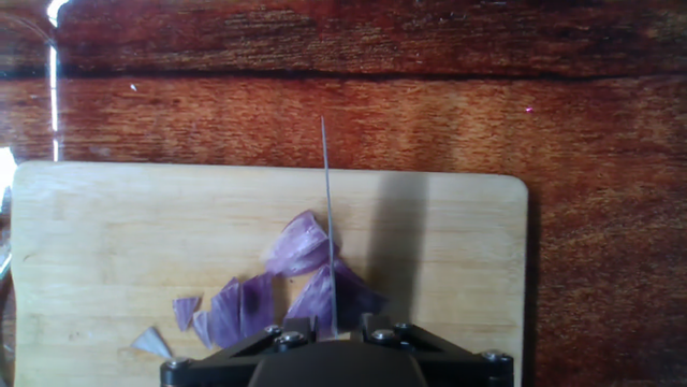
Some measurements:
Q: For this image, determine the depth of the spot at (275, 254). Report lengths in millimeters.
A: about 314 millimeters
Q: Quick one: depth of the spot at (423, 90) in millimeters?
A: about 333 millimeters
Q: What is the true 3D distance from the spot at (131, 297) to the spot at (275, 254) in millimeters?
A: about 97 millimeters
Q: How far is the spot at (105, 318) away from the spot at (423, 90) in millimeters?
A: about 258 millimeters
Q: does the camera sit more than 480 millimeters from the spot at (131, 297)
A: no
Q: what depth is the spot at (512, 154) at
Report lengths in millimeters.
A: about 334 millimeters
